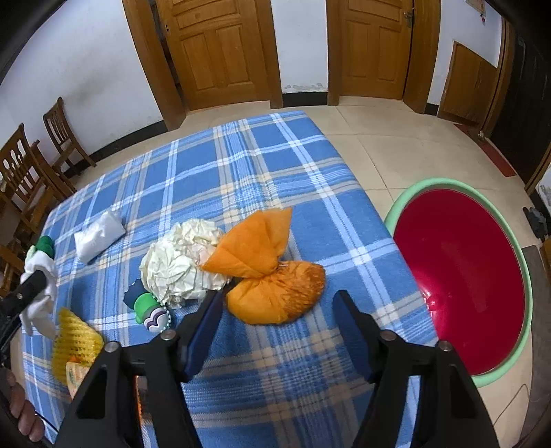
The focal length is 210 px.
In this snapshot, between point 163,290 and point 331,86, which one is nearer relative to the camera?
point 163,290

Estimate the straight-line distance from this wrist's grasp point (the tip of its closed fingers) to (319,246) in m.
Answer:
0.050

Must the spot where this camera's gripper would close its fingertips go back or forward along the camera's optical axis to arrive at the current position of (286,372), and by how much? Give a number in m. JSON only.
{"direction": "back", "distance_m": 0.018}

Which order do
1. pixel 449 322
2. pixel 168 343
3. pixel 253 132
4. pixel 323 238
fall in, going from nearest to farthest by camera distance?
pixel 168 343 < pixel 323 238 < pixel 253 132 < pixel 449 322

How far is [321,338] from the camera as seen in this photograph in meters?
0.120

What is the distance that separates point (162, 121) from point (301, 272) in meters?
1.898

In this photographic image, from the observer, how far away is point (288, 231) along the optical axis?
11.9 centimetres

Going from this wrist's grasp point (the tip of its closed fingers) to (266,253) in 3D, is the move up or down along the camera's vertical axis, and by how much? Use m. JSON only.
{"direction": "up", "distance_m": 0.029}

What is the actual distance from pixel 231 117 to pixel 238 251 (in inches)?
65.32

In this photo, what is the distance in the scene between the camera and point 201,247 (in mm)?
111

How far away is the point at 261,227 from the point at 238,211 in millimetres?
76

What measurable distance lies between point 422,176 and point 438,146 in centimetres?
50.9

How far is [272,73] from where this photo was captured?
1176mm

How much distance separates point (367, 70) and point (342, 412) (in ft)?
6.932

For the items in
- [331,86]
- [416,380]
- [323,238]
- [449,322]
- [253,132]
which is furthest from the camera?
[331,86]

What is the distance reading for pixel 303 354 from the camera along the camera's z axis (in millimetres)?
116

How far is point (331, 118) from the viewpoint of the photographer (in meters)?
1.283

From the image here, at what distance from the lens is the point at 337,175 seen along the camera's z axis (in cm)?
19.2

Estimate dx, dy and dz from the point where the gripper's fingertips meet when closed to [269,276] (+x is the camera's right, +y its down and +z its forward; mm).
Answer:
(-5, -16, -12)

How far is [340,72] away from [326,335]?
5.715 feet

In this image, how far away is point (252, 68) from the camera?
1.274m

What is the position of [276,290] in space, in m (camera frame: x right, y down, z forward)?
(0.000, 0.028, 0.116)

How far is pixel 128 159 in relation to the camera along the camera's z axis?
1.374 meters

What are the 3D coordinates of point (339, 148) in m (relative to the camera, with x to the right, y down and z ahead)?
(0.362, -0.520, 1.089)

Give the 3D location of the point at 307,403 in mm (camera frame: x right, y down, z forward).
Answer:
(19, 98, 99)

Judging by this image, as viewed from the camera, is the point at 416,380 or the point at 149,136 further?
the point at 149,136

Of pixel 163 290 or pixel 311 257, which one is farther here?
pixel 311 257
